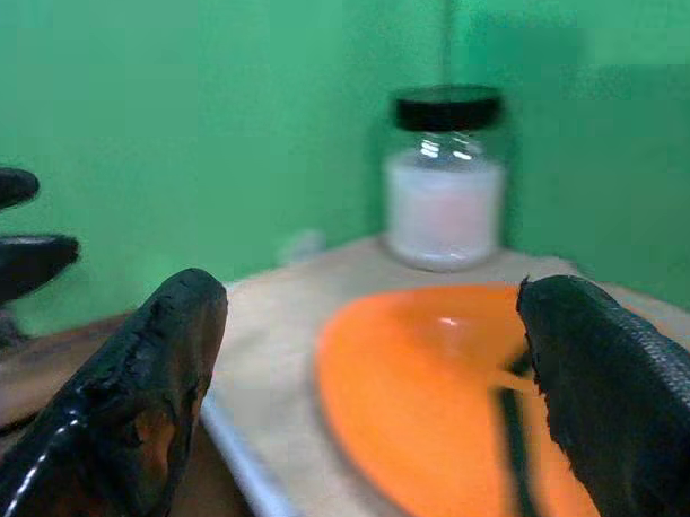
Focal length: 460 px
estimated 3D distance, the spot at (444, 265) to the spot at (314, 123): 19.0 centimetres
more remote of the spot at (314, 123) and the spot at (168, 452): the spot at (314, 123)
depth of the spot at (522, 301): 9.8 centimetres
the spot at (28, 332) / the spot at (270, 190) distance: 25.2 centimetres
the spot at (28, 332) distance from lens: 40.2 centimetres
camera-to-spot at (444, 265) distance: 45.1 centimetres
the spot at (422, 166) camera distance: 42.1 centimetres
depth at the spot at (270, 190): 45.3 centimetres
